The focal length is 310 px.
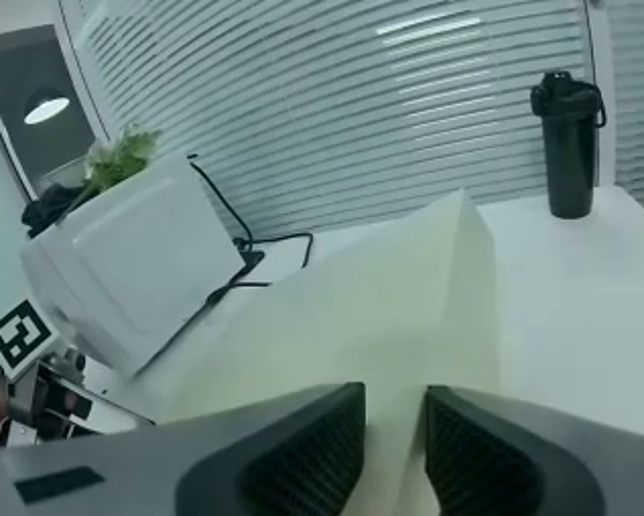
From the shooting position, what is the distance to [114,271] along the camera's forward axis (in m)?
0.431

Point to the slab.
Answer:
(356, 317)

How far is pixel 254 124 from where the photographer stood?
59.0 cm

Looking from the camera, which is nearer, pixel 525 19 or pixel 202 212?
pixel 525 19

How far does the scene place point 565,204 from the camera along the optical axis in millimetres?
348

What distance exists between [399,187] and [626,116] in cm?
42.5

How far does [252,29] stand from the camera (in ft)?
1.589

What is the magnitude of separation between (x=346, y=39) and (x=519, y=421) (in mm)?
550

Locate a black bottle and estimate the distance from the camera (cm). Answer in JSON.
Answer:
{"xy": [565, 143], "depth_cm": 30.3}

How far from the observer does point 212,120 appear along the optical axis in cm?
62.1

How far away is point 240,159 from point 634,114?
75.3 cm

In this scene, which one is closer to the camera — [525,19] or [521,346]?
[521,346]

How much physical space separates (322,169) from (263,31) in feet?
0.914

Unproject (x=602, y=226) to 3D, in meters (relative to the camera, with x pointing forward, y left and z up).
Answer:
(0.311, -0.385, 0.040)

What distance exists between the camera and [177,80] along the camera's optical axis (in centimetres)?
59.9

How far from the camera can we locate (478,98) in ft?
1.344

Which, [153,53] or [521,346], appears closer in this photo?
[521,346]

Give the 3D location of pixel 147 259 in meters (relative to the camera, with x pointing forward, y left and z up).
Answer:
(0.470, 0.273, -0.004)

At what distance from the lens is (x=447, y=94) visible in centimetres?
42.5
